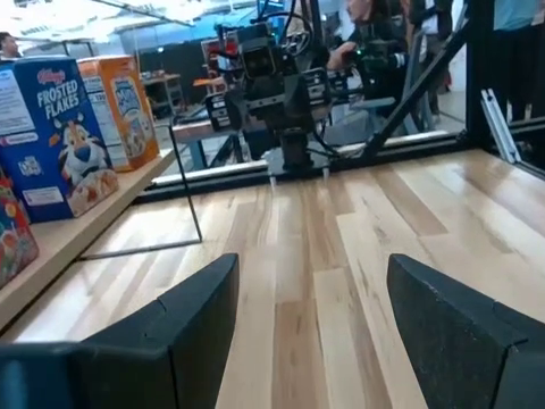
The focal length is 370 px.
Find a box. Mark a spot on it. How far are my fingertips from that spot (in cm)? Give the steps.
Where the fingertips would meet: at (319, 271), depth ≈ 11.0 cm
Box: at (26, 91), depth ≈ 26.0 cm
Forward = object depth - fingertip depth = 26.0 - 11.0 = 15.0 cm
Right of the fingertips ≈ -19.5 cm
Down from the fingertips ≈ -10.2 cm
Total distance = √(forward² + right² + down²) = √(15.0² + (-19.5)² + (-10.2)²) = 26.6 cm
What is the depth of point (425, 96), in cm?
70.4
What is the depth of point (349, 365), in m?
0.30
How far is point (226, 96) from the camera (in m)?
0.53
